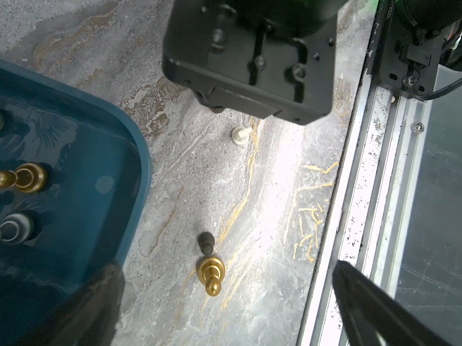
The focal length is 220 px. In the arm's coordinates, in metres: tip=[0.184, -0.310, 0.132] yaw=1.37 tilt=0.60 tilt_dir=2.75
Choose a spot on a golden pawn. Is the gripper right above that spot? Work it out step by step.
Golden pawn: at (29, 176)
Spot straight below the gripper: (215, 222)
Gap right in the image ≈ -0.158 m
Gap up in the image ≈ 0.042 m
Image right, in the arm's axes = (cos(yaw), sin(yaw)) = (cos(1.37), sin(1.37)) = (0.199, 0.980)
Image up, in the arm's axes = (-sin(yaw), cos(yaw)) = (-0.980, 0.199)
Move = gap right · image right + gap up · image up = -0.158 · (0.199, 0.980) + 0.042 · (-0.980, 0.199) = (-0.073, -0.146) m
Target = tip + move = (0.184, -0.310) + (-0.073, -0.146) = (0.111, -0.456) m
Length of the move = √((-0.073)² + (-0.146)²) = 0.163 m
Lined up (within 0.02 m)? 0.163 ≥ 0.02, so no
